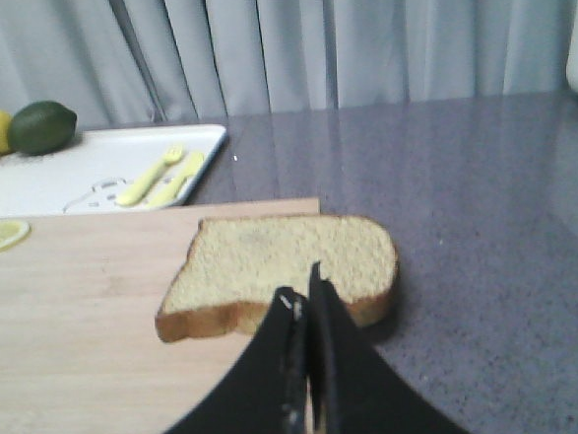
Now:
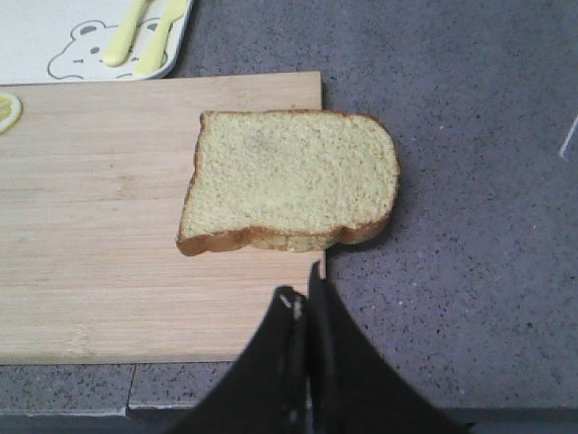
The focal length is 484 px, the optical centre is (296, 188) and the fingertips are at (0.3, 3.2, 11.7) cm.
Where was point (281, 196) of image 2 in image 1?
[273, 277]
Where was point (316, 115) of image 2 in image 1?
[313, 218]
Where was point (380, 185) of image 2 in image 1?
[378, 267]
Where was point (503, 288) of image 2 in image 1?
[531, 381]
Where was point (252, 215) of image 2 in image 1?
[241, 292]
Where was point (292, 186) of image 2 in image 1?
[286, 269]
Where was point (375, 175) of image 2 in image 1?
[372, 260]
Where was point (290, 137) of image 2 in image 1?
[286, 233]
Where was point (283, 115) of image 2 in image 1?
[280, 219]
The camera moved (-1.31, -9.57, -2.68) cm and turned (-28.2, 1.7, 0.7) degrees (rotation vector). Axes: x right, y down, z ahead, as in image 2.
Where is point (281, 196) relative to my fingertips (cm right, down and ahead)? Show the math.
Match in image 1: (273, 277)
Lens distortion: small
With the camera's turn undone = (273, 277) rotated by (28.2, -1.7, -0.7) degrees = (257, 33)
Disparity in y = 33 - 196 = -163 px
Pixels from centre = 33 - 188 = -155 px
Depth = (focal length × move down - pixels from centre × move ahead) / disparity = (484 × (-9.57) - (-155) × (-2.68)) / (-163) = (-4631.88 - 415.4) / (-163) = -5047.28 / (-163) = 31.0 cm
Right of the camera = (x - centre x) × depth / focal length = (281 - 296) × 31.0 / 484 = -1.0 cm
Down from the camera = (y - centre y) × depth / focal length = (196 - 188) × 31.0 / 484 = 0.5 cm
From the fingertips = (right, down, depth) - fingertips = (-1.0, 0.5, 31.0) - (0.3, 3.2, 11.7) = (-1.3, -2.7, 19.3) cm
Between the fingers? no
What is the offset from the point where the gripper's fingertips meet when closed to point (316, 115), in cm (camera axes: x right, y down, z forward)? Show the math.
Match in image 1: (313, 218)
Lens distortion: small
With the camera's turn undone = (313, 218) rotated by (28.2, -1.7, -0.7) degrees = (298, -34)
Disparity in y = -34 - 115 = -149 px
Pixels from centre = -34 - 188 = -222 px
Depth = (focal length × move down - pixels from centre × move ahead) / disparity = (484 × (-9.57) - (-222) × (-2.68)) / (-149) = (-4631.88 - 594.96) / (-149) = -5226.84 / (-149) = 35.1 cm
Right of the camera = (x - centre x) × depth / focal length = (316 - 296) × 35.1 / 484 = 1.5 cm
Down from the camera = (y - centre y) × depth / focal length = (115 - 188) × 35.1 / 484 = -5.3 cm
From the fingertips = (right, down, depth) - fingertips = (1.5, -5.3, 35.1) - (0.3, 3.2, 11.7) = (1.2, -8.5, 23.4) cm
Between the fingers? no
